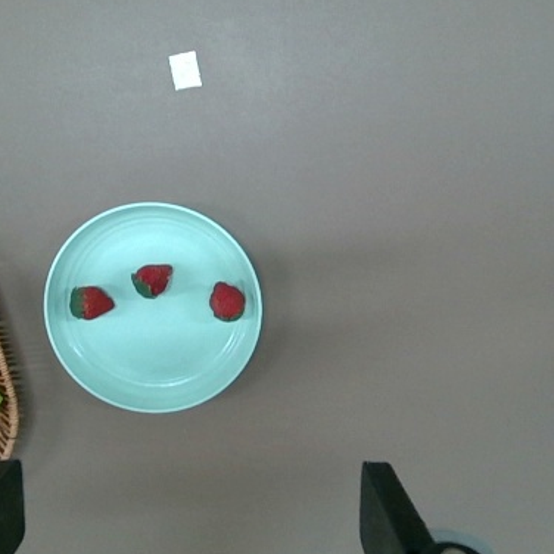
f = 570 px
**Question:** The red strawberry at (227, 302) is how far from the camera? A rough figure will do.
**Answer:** About 506 mm

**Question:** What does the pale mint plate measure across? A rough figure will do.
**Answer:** About 197 mm

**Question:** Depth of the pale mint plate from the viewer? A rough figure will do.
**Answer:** About 547 mm

